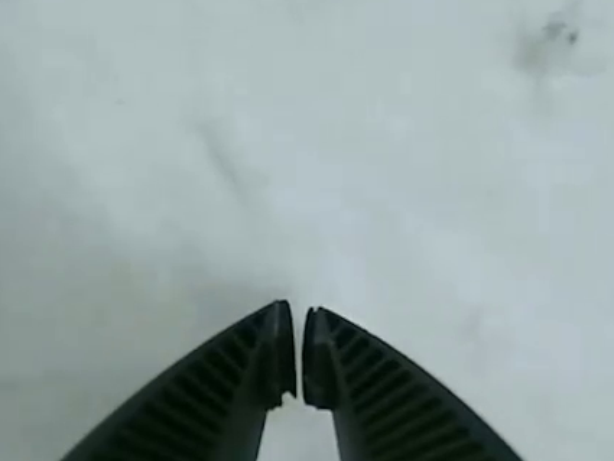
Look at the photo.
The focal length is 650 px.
pixel (207,158) camera depth: 13 cm
pixel (478,328) depth from viewpoint: 14 cm
pixel (213,314) z distance from camera: 14 cm
straight-line distance pixel (174,296) to pixel (207,158): 3 cm
pixel (416,224) camera depth: 13 cm
